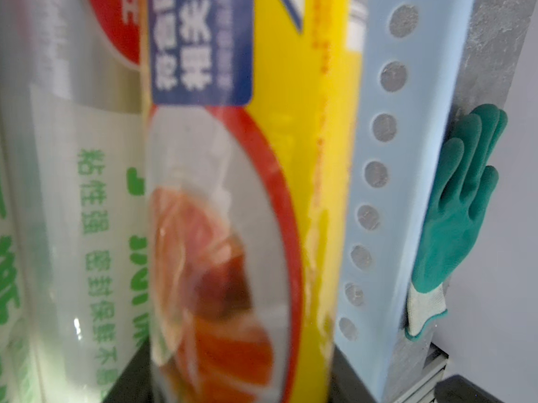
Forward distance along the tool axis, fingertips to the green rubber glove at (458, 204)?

0.175 metres

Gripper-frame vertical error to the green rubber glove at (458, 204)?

0.065 metres down

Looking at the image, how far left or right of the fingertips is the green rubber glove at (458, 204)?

0.205 metres right

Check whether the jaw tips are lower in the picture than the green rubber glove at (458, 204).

yes

